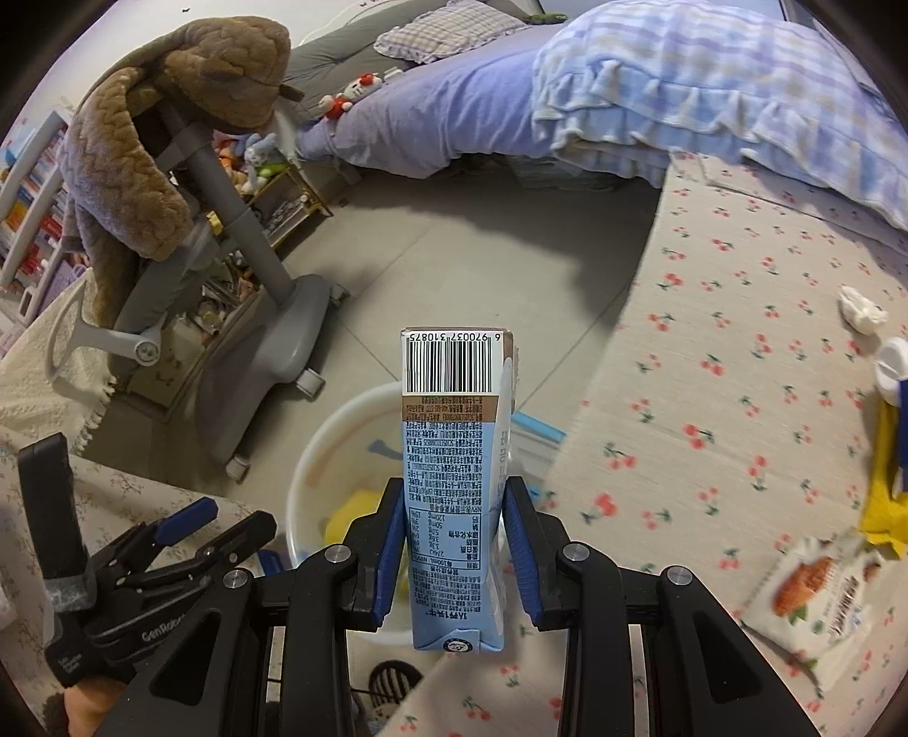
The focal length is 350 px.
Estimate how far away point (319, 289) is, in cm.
83.7
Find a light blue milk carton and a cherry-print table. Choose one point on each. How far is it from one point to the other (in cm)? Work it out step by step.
Light blue milk carton: pixel (454, 464), depth ≈ 10.0 cm
Cherry-print table: pixel (709, 352), depth ≈ 16.5 cm
Offset in the image plane ≈ 15.5 cm
Depth offset = 16.5 - 10.0 = 6.5 cm
Straight-line distance = √(offset in the image plane² + depth offset²) = √(15.5² + 6.5²) = 16.8 cm
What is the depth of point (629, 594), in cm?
6.5
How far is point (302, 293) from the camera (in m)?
0.82
